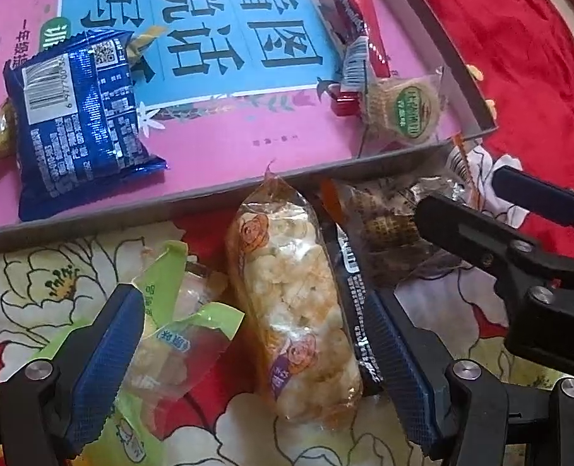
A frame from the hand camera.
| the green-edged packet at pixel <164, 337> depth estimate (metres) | 0.12 |
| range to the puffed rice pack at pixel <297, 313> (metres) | 0.13 |
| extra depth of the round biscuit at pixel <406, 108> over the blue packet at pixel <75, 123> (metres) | 0.04 |
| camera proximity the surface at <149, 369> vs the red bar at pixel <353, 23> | surface at <149, 369> |
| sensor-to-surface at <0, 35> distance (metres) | 0.16 |
